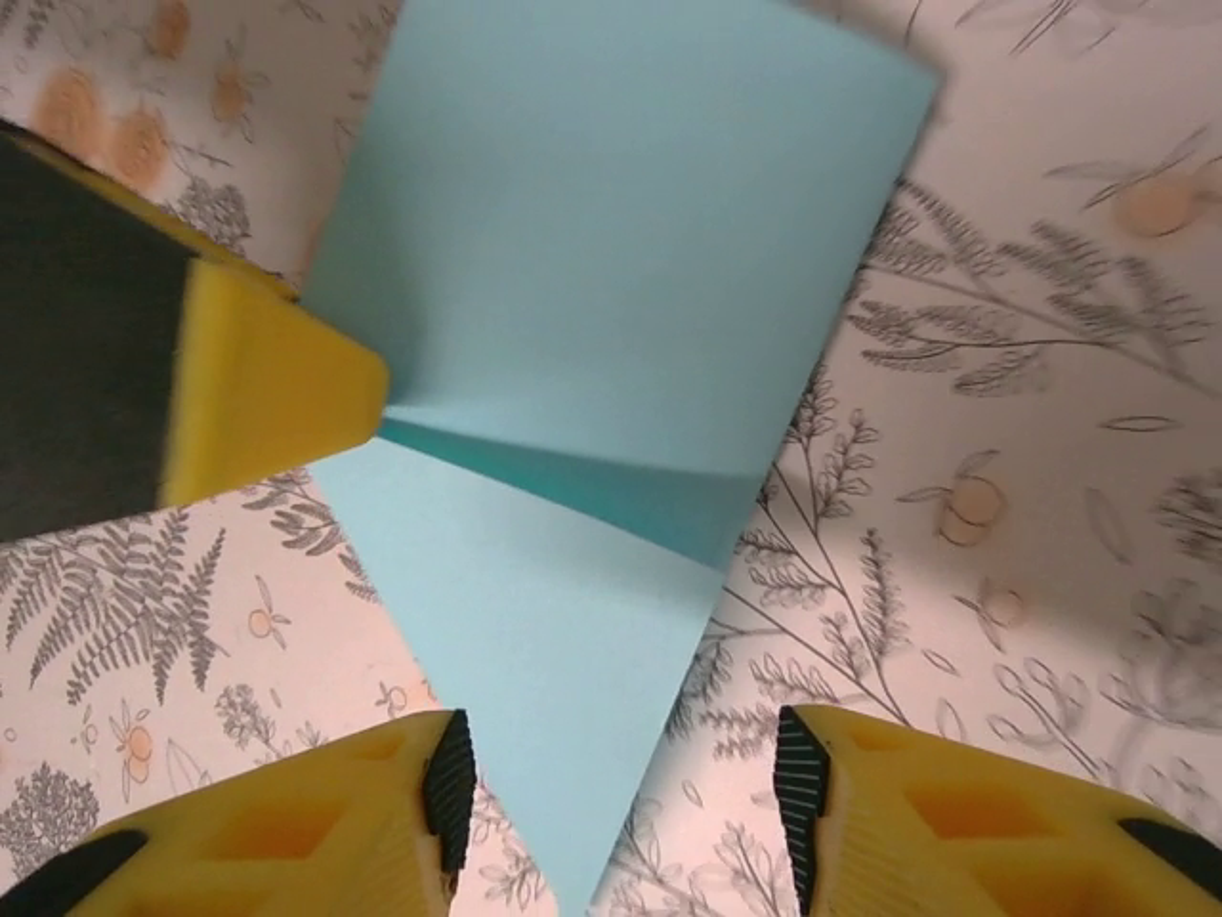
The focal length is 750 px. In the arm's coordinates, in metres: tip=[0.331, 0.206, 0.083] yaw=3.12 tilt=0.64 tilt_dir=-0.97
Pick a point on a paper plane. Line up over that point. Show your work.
Paper plane: pixel (631, 232)
Where the gripper would land: (754, 643)
Offset right in the image ~ -0.021 m
Offset up in the image ~ 0.089 m
Image right, in the arm's axes = (cos(yaw), sin(yaw)) = (cos(3.12), sin(3.12)) = (-1.000, 0.022)
Image up, in the arm's axes = (-sin(yaw), cos(yaw)) = (-0.022, -1.000)
Move = offset right * image right + offset up * image up = -0.021 * (-1.000, 0.022) + 0.089 * (-0.022, -1.000) = (0.019, -0.089) m
Target = tip + move = (0.331, 0.206) + (0.019, -0.089) = (0.350, 0.117) m
Length of the move = sqrt(0.019**2 + (-0.089)**2) = 0.091 m
Lined up to begin with (within 0.02 m)? 0.091 >= 0.02, so no
